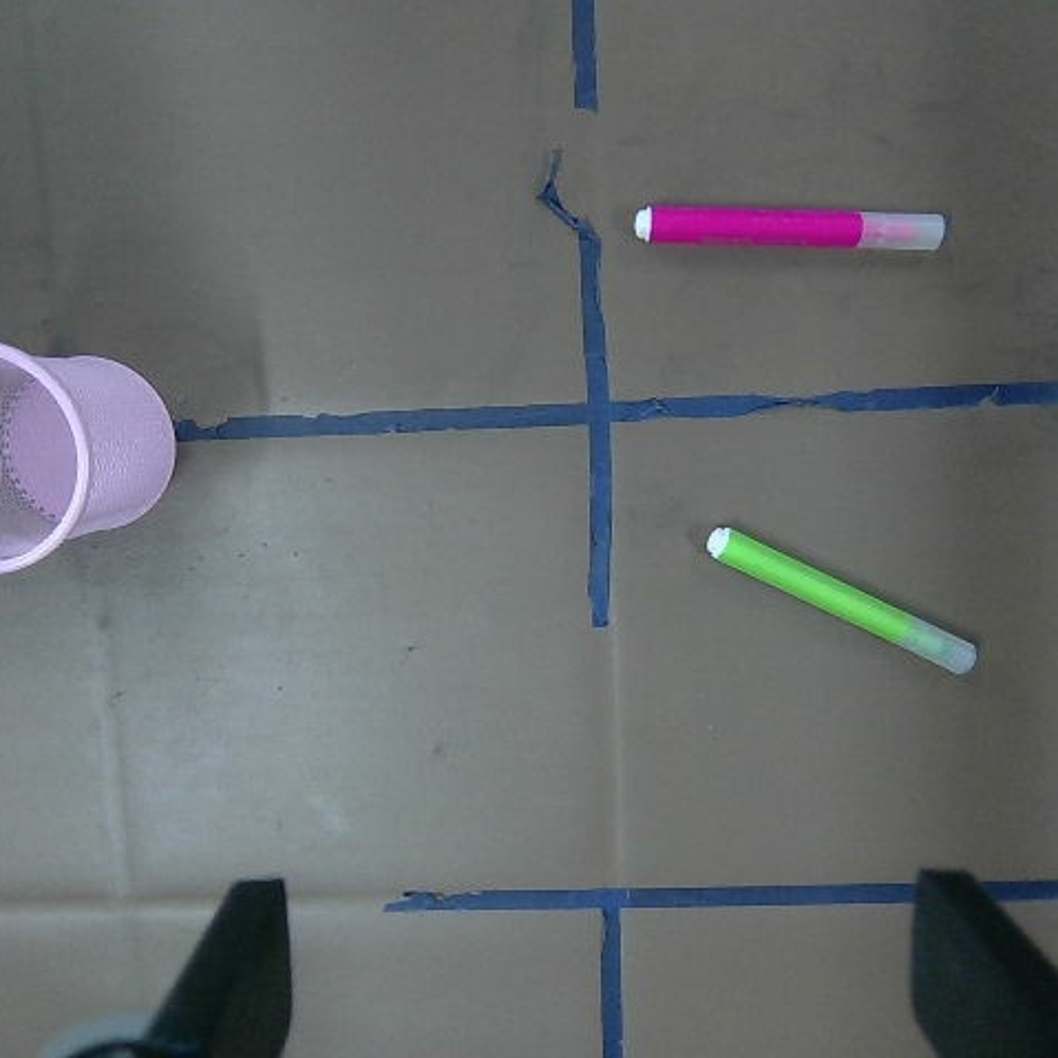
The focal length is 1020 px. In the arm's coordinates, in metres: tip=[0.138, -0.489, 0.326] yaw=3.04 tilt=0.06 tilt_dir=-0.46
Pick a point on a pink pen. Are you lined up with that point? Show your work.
Pink pen: at (791, 226)
Where the gripper would land: (585, 600)
Error right in the picture: about 0.092 m
Error up in the picture: about 0.168 m
Picture right, in the arm's axes = (cos(yaw), sin(yaw)) = (cos(3.04), sin(3.04)) = (-0.995, 0.101)
Picture up, in the arm's axes = (-sin(yaw), cos(yaw)) = (-0.101, -0.995)
Move = error right * picture right + error up * picture up = 0.092 * (-0.995, 0.101) + 0.168 * (-0.101, -0.995) = (-0.109, -0.158) m
New position = tip + move = (0.138, -0.489) + (-0.109, -0.158) = (0.029, -0.647) m
Distance to move = sqrt((-0.109)^2 + (-0.158)^2) = 0.192 m
Lined up (within 0.02 m)? 0.192 >= 0.02, so no
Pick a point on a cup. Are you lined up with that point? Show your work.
Cup: at (18, 456)
Where the gripper would land: (585, 600)
Error right in the picture: about -0.266 m
Error up in the picture: about 0.073 m
Picture right, in the arm's axes = (cos(yaw), sin(yaw)) = (cos(3.04), sin(3.04)) = (-0.995, 0.101)
Picture up, in the arm's axes = (-sin(yaw), cos(yaw)) = (-0.101, -0.995)
Move = error right * picture right + error up * picture up = -0.266 * (-0.995, 0.101) + 0.073 * (-0.101, -0.995) = (0.257, -0.100) m
New position = tip + move = (0.138, -0.489) + (0.257, -0.100) = (0.395, -0.589) m
Distance to move = sqrt(0.257^2 + (-0.100)^2) = 0.276 m
Lined up (within 0.02 m)? 0.276 >= 0.02, so no
